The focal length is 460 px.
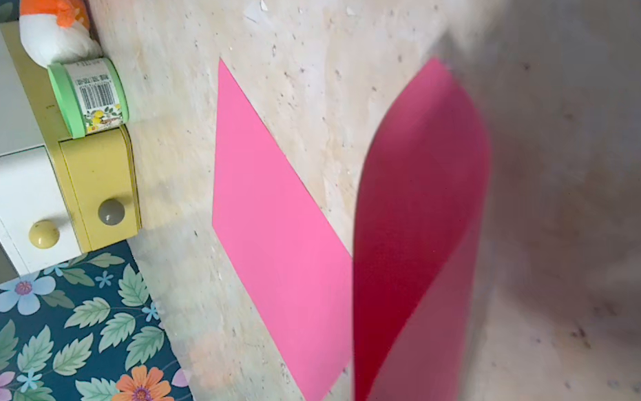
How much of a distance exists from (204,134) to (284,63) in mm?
129

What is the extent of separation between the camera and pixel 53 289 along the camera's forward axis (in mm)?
827

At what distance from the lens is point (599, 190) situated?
0.298ft

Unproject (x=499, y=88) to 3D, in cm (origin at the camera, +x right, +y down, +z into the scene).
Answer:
(4.1, -2.4, 10.3)

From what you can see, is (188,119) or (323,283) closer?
(323,283)

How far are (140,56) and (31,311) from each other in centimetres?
62.2

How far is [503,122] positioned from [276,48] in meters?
0.106

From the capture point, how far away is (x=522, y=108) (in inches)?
3.94

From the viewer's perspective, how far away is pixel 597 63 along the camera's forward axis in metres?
0.084

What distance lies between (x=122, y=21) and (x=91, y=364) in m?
0.609

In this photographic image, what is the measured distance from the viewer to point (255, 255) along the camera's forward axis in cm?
28.2

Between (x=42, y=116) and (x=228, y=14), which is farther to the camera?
(x=42, y=116)

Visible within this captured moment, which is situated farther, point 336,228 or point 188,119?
point 188,119

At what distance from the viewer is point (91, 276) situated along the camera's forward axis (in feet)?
2.805

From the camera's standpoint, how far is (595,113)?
0.286 feet

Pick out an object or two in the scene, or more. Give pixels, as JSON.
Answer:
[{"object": "loose pink sheet", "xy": [416, 228]}]

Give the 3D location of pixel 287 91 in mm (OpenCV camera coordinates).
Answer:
(-12, -40, 186)

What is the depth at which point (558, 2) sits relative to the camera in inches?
3.42
